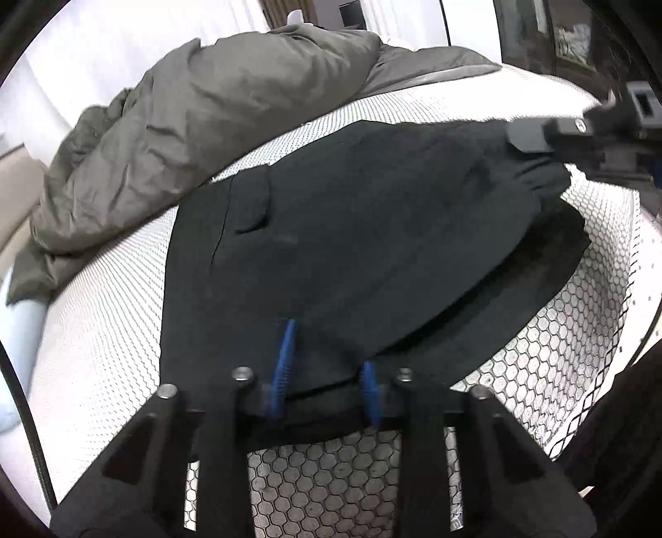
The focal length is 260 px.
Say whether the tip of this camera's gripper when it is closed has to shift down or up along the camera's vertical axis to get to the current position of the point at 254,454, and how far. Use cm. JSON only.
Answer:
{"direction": "down", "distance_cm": 7.7}

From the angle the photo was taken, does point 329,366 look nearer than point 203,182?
Yes

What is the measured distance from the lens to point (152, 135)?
16.72 inches

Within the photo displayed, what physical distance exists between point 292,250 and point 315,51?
55.2 cm

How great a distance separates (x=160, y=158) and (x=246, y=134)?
200 millimetres

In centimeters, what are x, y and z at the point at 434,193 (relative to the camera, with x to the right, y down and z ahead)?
(6.9, -4.5, 14.8)

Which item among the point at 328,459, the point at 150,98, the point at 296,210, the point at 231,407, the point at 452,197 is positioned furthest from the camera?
the point at 150,98

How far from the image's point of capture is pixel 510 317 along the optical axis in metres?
0.116

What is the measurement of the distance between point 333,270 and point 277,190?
0.112 metres

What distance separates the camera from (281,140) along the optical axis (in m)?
0.465

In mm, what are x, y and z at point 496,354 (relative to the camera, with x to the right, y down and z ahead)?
(95, 51, 112)

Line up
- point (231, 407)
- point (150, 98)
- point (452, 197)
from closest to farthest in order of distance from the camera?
point (231, 407) < point (452, 197) < point (150, 98)

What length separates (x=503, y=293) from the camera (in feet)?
0.404

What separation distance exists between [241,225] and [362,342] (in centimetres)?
14.2

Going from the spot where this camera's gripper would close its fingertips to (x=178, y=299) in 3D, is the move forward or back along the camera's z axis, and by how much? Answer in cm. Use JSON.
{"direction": "forward", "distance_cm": 4.9}

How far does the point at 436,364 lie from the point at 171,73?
0.736 meters

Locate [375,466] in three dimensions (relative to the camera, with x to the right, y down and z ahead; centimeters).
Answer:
(2.5, 10.5, 9.8)

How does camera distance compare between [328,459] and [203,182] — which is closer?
[328,459]

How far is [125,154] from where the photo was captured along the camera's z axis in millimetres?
422

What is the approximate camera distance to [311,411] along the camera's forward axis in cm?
10.4

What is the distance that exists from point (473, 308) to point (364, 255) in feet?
0.233

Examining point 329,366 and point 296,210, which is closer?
point 329,366

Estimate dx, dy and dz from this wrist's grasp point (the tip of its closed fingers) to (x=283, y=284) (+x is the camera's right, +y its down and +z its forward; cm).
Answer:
(-2.7, -2.2, 2.3)

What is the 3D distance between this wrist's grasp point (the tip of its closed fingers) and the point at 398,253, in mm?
57

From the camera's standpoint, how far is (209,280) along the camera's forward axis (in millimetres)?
178

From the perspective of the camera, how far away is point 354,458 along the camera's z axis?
0.103 m

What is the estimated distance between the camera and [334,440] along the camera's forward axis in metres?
0.112
